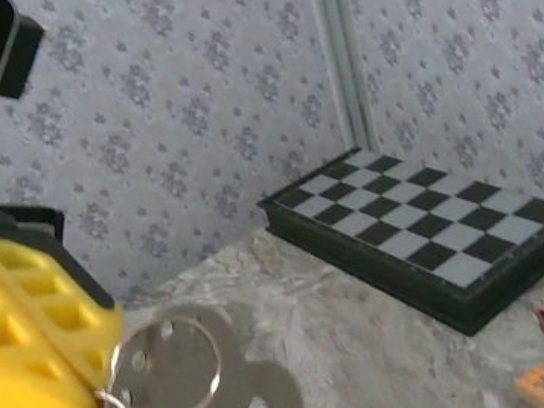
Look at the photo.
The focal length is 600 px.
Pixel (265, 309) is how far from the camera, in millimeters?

It's about 659 mm away.

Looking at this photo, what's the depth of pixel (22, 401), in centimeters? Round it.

I'd say 11 cm.

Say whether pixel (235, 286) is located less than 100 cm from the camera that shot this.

Yes.

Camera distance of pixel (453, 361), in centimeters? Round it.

That's 51 cm.

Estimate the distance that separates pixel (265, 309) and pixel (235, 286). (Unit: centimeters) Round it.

Estimated: 7 cm.

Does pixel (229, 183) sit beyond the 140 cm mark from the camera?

No.

